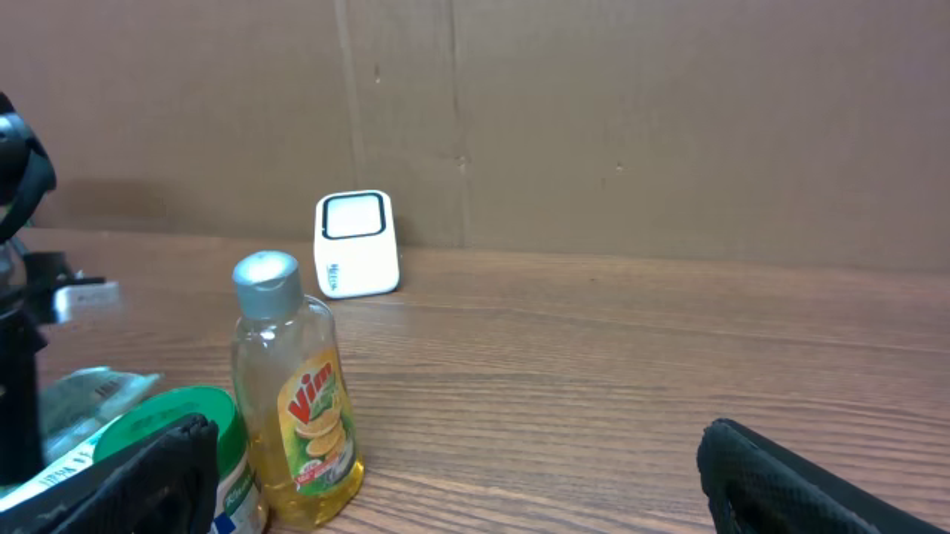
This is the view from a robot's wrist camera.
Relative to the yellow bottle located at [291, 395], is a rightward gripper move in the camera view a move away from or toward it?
away from
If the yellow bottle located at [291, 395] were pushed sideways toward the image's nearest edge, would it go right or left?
left
